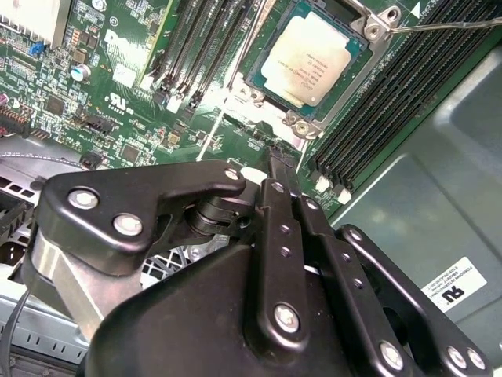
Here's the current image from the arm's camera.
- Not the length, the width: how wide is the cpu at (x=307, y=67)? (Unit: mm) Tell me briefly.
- About 43 mm.
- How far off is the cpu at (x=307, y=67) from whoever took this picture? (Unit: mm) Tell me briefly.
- Somewhere near 185 mm.
